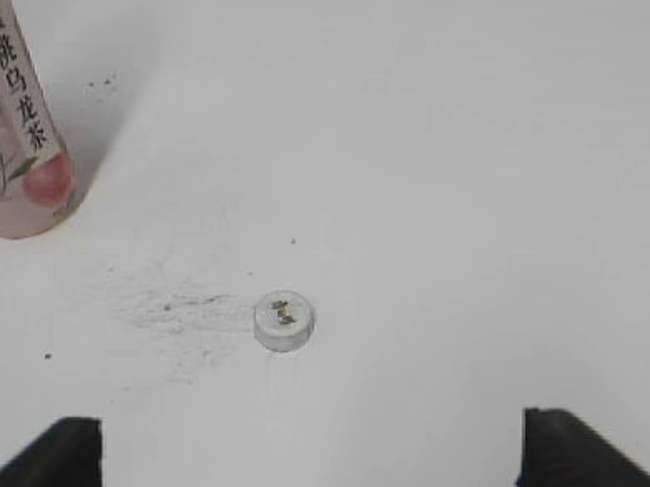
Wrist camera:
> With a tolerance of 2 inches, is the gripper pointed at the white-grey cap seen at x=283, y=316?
No
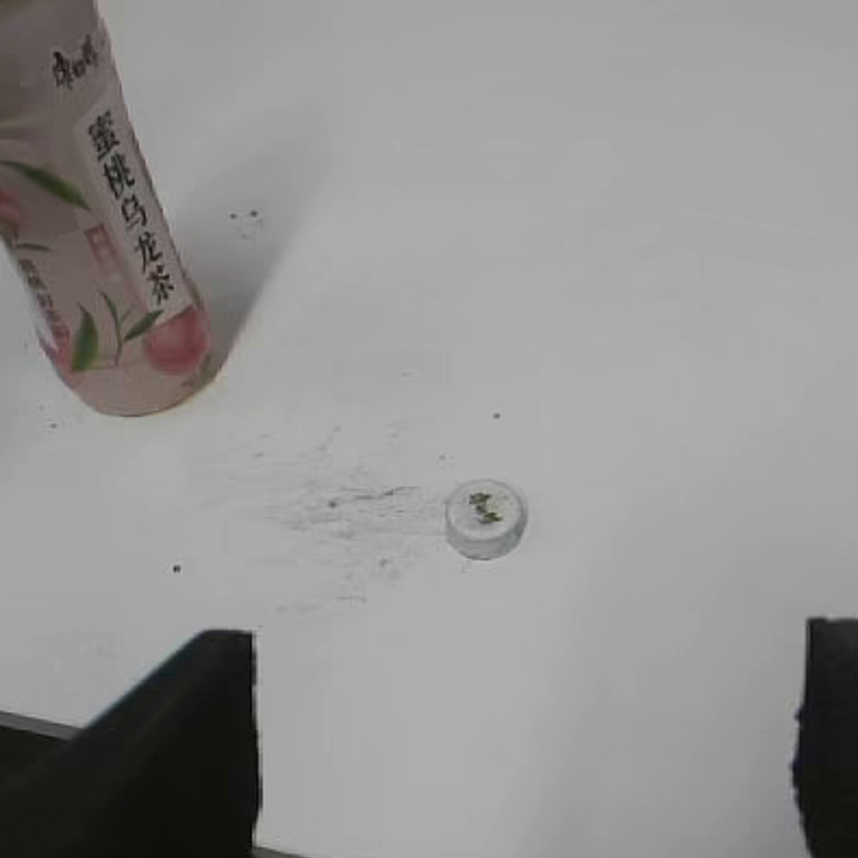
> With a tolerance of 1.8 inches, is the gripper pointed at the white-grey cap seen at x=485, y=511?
No
